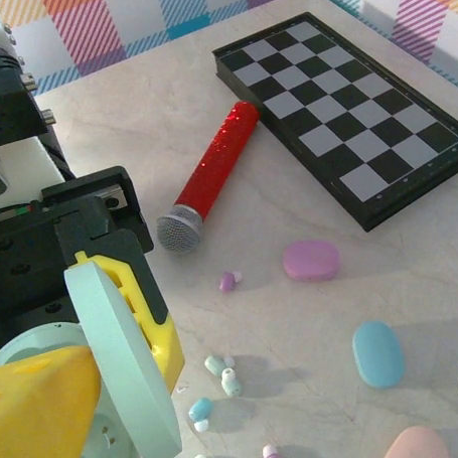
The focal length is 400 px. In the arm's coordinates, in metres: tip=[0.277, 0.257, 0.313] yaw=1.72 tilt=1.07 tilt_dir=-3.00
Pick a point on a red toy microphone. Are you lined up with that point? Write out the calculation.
Red toy microphone: pixel (208, 176)
Spot straight below the gripper: (276, 457)
Offset right in the image ≈ -0.078 m
Offset up in the image ≈ 0.282 m
Image right, in the arm's axes = (cos(yaw), sin(yaw)) = (cos(1.72), sin(1.72)) = (-0.149, 0.989)
Image up, in the arm's axes = (-sin(yaw), cos(yaw)) = (-0.989, -0.149)
Move = offset right × image right + offset up × image up = -0.078 × (-0.149, 0.989) + 0.282 × (-0.989, -0.149) = (-0.267, -0.119) m
Goal = tip + move = (0.277, 0.257) + (-0.267, -0.119) = (0.010, 0.138) m
Length of the move = √((-0.267)² + (-0.119)²) = 0.292 m
Lined up (within 0.02 m)? 0.292 ≥ 0.02, so no
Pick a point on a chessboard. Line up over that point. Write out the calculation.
Chessboard: pixel (349, 121)
Spot straight below the gripper: (276, 457)
Offset right in the image ≈ 0.095 m
Offset up in the image ≈ 0.363 m
Image right, in the arm's axes = (cos(yaw), sin(yaw)) = (cos(1.72), sin(1.72)) = (-0.149, 0.989)
Image up, in the arm's axes = (-sin(yaw), cos(yaw)) = (-0.989, -0.149)
Move = offset right × image right + offset up × image up = 0.095 × (-0.149, 0.989) + 0.363 × (-0.989, -0.149) = (-0.373, 0.040) m
Goal = tip + move = (0.277, 0.257) + (-0.373, 0.040) = (-0.096, 0.297) m
Length of the move = √((-0.373)² + 0.040²) = 0.375 m
Lined up already (within 0.02 m)? 0.375 ≥ 0.02, so no
